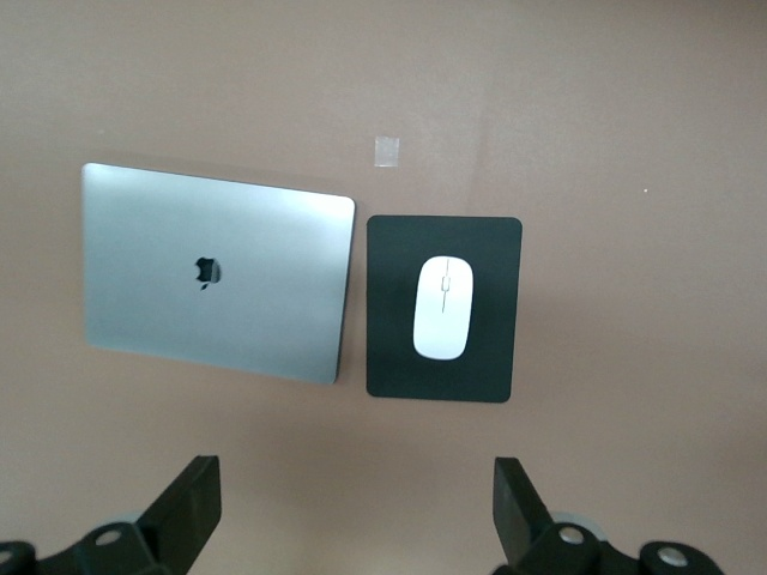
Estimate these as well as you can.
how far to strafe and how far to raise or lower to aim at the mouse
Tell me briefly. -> Approximately 7.3 centimeters to the right and 4.8 centimeters up.
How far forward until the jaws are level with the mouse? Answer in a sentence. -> It's 34.3 centimeters.
